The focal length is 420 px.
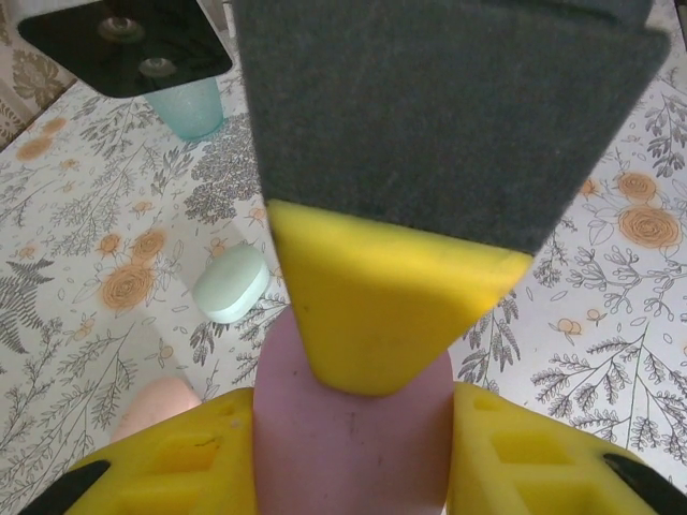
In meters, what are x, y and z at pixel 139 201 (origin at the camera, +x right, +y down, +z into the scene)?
(-0.197, -0.054, 0.394)

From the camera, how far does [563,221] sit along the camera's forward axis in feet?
1.030

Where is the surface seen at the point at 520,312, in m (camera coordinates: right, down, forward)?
(0.115, 0.036, 0.276)

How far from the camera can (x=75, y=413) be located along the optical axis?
279 millimetres

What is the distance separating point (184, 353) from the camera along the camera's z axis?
0.294 meters

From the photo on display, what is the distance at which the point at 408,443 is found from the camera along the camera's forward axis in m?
0.077

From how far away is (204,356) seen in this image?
291 millimetres

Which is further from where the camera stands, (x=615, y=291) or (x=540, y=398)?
(x=615, y=291)

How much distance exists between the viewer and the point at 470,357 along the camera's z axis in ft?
0.865

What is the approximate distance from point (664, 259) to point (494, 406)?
28.4 centimetres

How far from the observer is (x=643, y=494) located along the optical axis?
5.2 cm

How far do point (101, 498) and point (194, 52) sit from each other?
0.112 metres

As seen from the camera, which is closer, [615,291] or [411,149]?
[411,149]

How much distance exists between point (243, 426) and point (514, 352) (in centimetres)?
22.8

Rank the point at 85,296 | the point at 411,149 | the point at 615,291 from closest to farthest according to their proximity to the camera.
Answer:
1. the point at 411,149
2. the point at 615,291
3. the point at 85,296

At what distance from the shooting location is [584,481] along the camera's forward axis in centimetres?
5.4

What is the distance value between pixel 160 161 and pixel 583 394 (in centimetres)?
41.6

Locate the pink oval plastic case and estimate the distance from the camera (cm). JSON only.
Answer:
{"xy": [349, 429], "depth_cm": 7.6}
